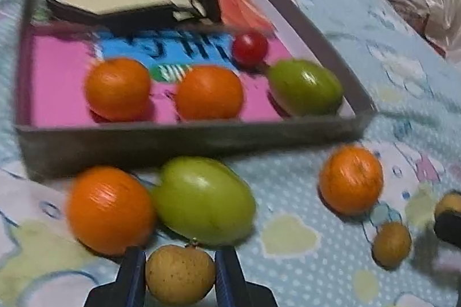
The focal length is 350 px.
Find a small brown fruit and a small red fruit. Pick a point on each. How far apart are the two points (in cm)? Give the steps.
Small brown fruit: pixel (179, 274), depth ≈ 11.1 cm
Small red fruit: pixel (250, 47), depth ≈ 24.1 cm
Offset across the image ≈ 13.2 cm
Depth offset = 24.1 - 11.1 = 13.0 cm
Total distance = sqrt(offset across the image^2 + depth offset^2) = sqrt(13.2^2 + 13.0^2) = 18.5 cm
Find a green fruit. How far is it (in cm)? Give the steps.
Position in the image: (206, 200)
Opposite edges: (158, 178), (253, 226)
Apparent span = sqrt((253 - 158)^2 + (226 - 178)^2) = 106 px
Physical span ≈ 5.0 cm
Depth = focal length * physical span / apparent span = 350 * 5.0 / 106 = 16.5 cm
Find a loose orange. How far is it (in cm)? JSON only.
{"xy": [351, 178], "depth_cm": 18.0}
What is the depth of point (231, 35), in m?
0.277
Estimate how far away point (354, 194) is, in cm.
17.9
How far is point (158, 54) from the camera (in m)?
0.241
